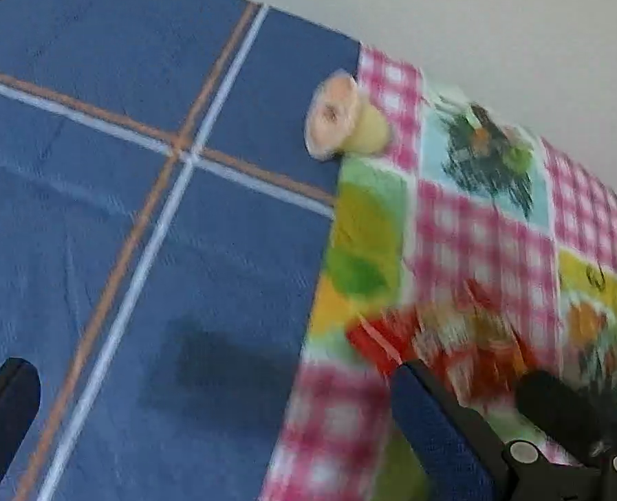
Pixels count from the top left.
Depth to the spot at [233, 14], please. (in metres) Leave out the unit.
0.260
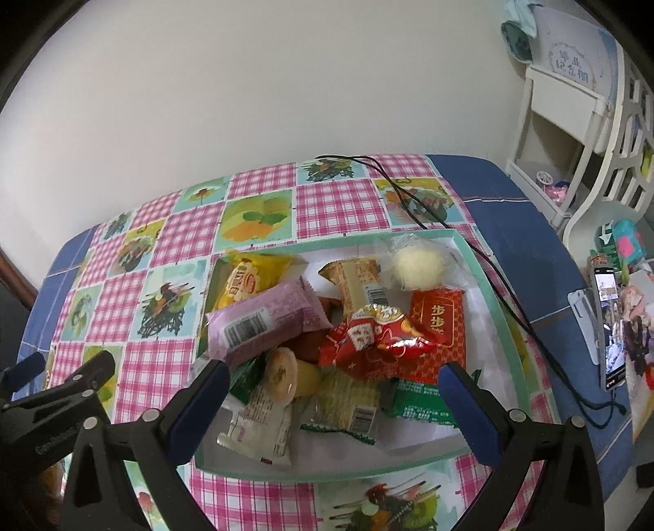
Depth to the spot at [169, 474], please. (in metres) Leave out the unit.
0.040
